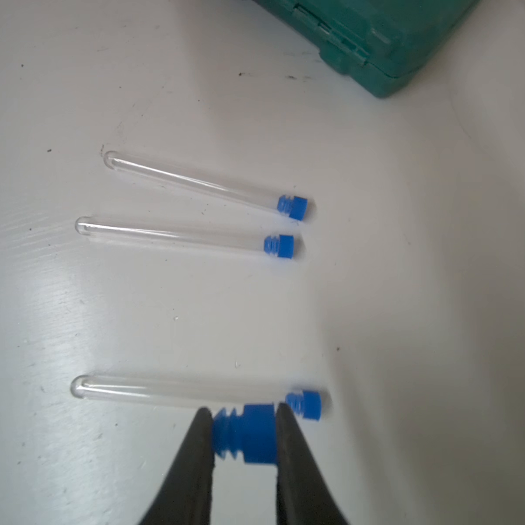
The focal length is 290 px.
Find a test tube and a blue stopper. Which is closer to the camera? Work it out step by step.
Test tube: pixel (289, 204), depth ≈ 22.9 cm
Blue stopper: pixel (245, 432), depth ≈ 8.6 cm
Depths: 8.6 < 22.9
Closer: blue stopper
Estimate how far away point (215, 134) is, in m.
0.248
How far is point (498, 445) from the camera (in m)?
0.198
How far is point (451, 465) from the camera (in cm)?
19.4
